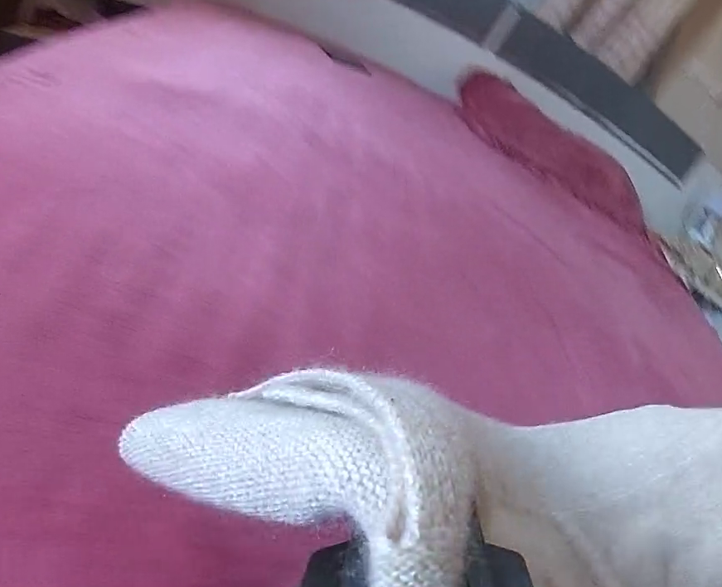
| direct distance the surface at (486, 102)–the surface at (558, 50) | 1.4 feet |
| the surface at (596, 58) depth | 4.7 feet |
| the surface at (486, 102) observed depth | 4.1 feet |
| the surface at (524, 36) distance from viewpoint | 4.6 feet |
